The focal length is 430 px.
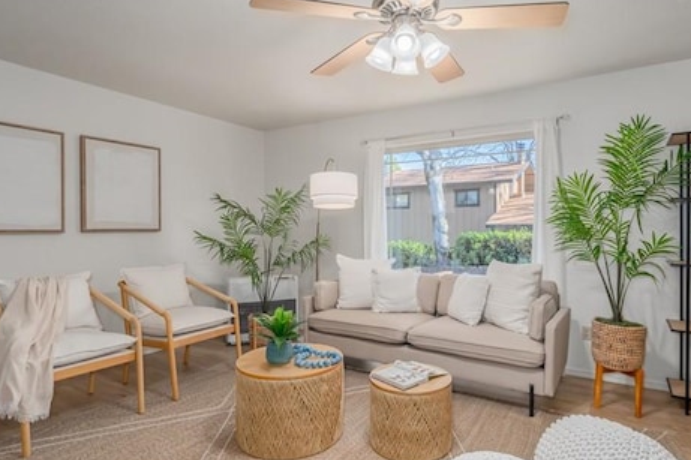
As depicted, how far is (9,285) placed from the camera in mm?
2844

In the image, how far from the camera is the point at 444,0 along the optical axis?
228 cm

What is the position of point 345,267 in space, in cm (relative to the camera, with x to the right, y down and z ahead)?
(1, 35, 397)

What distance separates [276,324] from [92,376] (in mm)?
1744

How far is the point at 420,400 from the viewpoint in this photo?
213 centimetres

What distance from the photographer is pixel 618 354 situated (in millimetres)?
2620

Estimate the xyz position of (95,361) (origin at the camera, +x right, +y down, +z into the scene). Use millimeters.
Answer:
(-1522, 811, 2731)

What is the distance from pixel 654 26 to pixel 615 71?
0.76 metres

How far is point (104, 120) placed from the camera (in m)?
3.94

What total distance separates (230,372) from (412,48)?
9.73ft

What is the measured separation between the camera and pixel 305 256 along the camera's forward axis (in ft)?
16.3

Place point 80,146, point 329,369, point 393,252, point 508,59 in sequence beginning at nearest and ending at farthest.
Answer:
point 329,369
point 508,59
point 80,146
point 393,252

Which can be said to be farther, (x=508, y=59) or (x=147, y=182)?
(x=147, y=182)

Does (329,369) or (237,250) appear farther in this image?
(237,250)

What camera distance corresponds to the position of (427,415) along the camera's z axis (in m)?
2.14

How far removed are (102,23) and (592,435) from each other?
11.0 ft

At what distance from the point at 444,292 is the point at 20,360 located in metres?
2.81

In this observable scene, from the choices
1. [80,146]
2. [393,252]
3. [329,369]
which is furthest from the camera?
[393,252]

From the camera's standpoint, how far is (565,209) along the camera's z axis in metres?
2.95

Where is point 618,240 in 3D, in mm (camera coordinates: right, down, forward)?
(1845, 72, 2732)

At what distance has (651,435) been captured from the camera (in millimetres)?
2336

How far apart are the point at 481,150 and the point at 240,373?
2.96 metres

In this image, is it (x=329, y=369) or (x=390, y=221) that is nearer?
(x=329, y=369)
